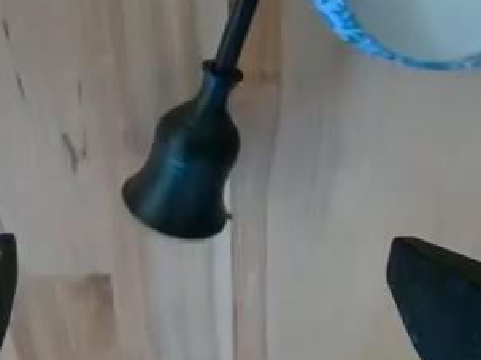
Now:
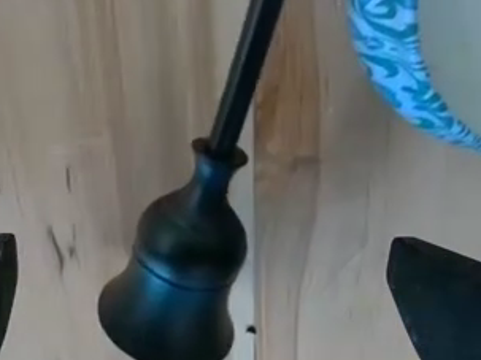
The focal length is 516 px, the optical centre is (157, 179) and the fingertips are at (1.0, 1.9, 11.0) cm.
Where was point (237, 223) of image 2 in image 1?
[232, 125]
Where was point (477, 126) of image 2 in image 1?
[383, 39]
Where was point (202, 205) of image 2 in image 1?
[206, 112]
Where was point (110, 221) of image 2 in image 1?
[114, 128]
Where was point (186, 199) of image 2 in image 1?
[194, 108]
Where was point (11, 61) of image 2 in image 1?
out of view
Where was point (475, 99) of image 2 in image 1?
[387, 19]
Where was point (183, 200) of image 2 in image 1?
[192, 109]
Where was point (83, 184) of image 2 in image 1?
[92, 98]
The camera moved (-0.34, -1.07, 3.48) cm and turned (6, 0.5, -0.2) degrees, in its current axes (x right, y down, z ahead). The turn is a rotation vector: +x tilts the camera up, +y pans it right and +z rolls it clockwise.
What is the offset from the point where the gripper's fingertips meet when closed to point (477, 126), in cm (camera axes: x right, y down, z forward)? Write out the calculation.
Same point in image 1: (383, 39)
Lens distortion: small
With the camera's turn undone = (383, 39) rotated by (-6, -0.5, 0.2) degrees = (373, 97)
Shift in x = 373 − 477 = -104 px
Pixels from centre = 373 − 157 = 216 px
Depth = (focal length × move right − pixels from centre × move ahead) / shift = (516 × (-0.34) − 216 × 3.48) / (-104) = (-175.44 − 751.68) / (-104) = -927.12 / (-104) = 8.9 cm
Right of the camera = (x − centre x) × depth / focal length = (477 − 157) × 8.9 / 516 = 5.5 cm
Down from the camera = (y − centre y) × depth / focal length = (126 − 179) × 8.9 / 516 = -0.9 cm
From the fingertips = (right, down, depth) − fingertips = (5.5, -0.9, 8.9) − (1.0, 1.9, 11.0) = (4.5, -2.8, -2.1) cm
Between the fingers? no
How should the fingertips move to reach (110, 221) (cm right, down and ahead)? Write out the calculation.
Same point in image 1: (114, 128)
Lens distortion: small
With the camera's turn undone = (114, 128) rotated by (-6, -0.5, 0.2) degrees = (110, 182)
Shift in y = 182 − 221 = -39 px
Pixels from centre = 182 − 179 = 3 px
Depth = (focal length × move down − pixels from centre × move ahead) / shift = (516 × (-1.07) − 3 × 3.48) / (-39) = (-552.12 − 10.44) / (-39) = -562.56 / (-39) = 14.4 cm
Right of the camera = (x − centre x) × depth / focal length = (110 − 157) × 14.4 / 516 = -1.3 cm
Down from the camera = (y − centre y) × depth / focal length = (221 − 179) × 14.4 / 516 = 1.2 cm
From the fingertips = (right, down, depth) − fingertips = (-1.3, 1.2, 14.4) − (1.0, 1.9, 11.0) = (-2.3, -0.7, 3.4) cm
Between the fingers? no
